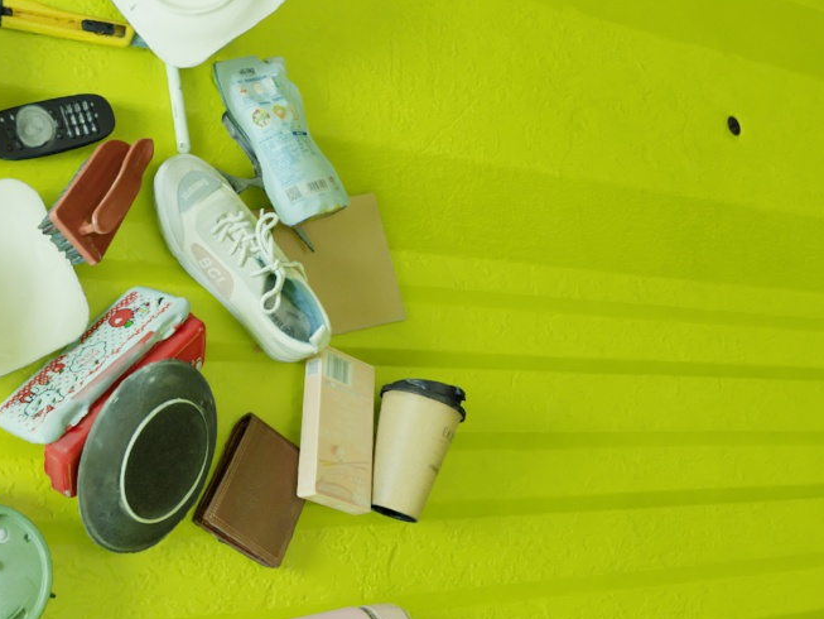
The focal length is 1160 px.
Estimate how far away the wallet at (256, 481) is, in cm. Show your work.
Edges: (283, 436), (233, 548)
Physical size across the line of sight ≈ 12.0 cm
Size in pixels = sqrt((283 - 233)^2 + (548 - 436)^2) = 123 px
Depth = focal length * physical size / size in pixels = 1160 * 12.0 / 123 = 113.2 cm
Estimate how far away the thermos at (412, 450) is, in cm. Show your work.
Edges: (426, 379), (407, 521)
Physical size across the line of sight ≈ 14.9 cm
Size in pixels = sqrt((426 - 407)^2 + (521 - 379)^2) = 143 px
Depth = focal length * physical size / size in pixels = 1160 * 14.9 / 143 = 120.9 cm
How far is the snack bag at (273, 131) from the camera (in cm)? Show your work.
Edges: (239, 57), (314, 218)
Physical size across the line of sight ≈ 18.7 cm
Size in pixels = sqrt((314 - 239)^2 + (218 - 57)^2) = 178 px
Depth = focal length * physical size / size in pixels = 1160 * 18.7 / 178 = 121.9 cm
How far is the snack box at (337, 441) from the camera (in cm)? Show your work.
Edges: (340, 352), (333, 509)
Physical size across the line of sight ≈ 16.0 cm
Size in pixels = sqrt((340 - 333)^2 + (509 - 352)^2) = 157 px
Depth = focal length * physical size / size in pixels = 1160 * 16.0 / 157 = 118.2 cm
